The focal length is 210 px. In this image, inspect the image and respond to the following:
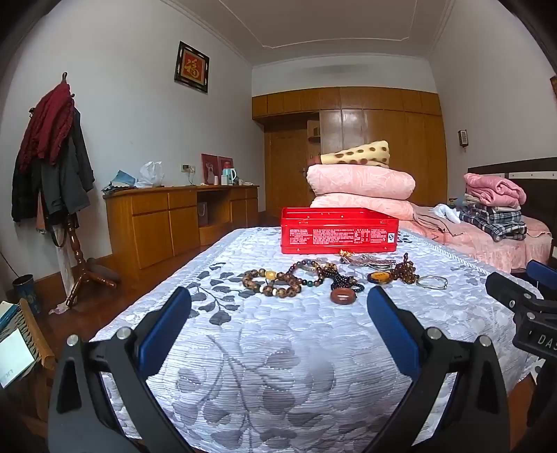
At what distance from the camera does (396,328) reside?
7.2 cm

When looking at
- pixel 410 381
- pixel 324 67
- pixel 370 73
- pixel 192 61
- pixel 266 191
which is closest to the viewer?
pixel 410 381

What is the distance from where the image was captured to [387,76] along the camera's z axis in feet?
9.29

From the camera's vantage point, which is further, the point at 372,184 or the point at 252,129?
the point at 252,129

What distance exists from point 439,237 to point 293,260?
2.891ft

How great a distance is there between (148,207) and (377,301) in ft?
5.60

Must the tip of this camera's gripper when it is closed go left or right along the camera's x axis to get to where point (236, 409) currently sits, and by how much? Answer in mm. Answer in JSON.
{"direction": "left", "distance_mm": 29}

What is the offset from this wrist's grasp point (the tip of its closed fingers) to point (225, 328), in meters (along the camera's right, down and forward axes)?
(-0.050, 0.056, 0.046)

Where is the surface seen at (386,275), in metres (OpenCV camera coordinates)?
(0.149, 0.065, 0.269)

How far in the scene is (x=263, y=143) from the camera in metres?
4.36

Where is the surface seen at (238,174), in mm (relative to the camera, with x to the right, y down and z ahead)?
(-708, -931, 3501)

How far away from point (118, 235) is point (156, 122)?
127.5cm

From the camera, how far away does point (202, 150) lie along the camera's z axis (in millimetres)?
2605

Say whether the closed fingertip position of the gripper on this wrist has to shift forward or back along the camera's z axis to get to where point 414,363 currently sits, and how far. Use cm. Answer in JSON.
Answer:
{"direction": "back", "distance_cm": 7.8}

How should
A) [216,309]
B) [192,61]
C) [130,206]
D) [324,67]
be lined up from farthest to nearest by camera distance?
1. [324,67]
2. [192,61]
3. [130,206]
4. [216,309]

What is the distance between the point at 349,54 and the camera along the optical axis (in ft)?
9.70

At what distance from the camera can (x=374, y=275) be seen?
277mm

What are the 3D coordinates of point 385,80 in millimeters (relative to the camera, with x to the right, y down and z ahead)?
(1923, -2708, 2865)

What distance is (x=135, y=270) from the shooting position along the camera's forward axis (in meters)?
1.37

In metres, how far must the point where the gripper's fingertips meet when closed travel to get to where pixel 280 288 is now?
0.11

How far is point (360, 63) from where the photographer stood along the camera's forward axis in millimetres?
2941

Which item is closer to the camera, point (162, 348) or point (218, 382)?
point (162, 348)

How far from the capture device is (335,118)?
10.891ft

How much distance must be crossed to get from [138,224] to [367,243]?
1.54 m

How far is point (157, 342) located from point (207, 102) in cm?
325.1

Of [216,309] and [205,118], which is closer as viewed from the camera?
[216,309]

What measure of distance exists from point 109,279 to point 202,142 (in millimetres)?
2101
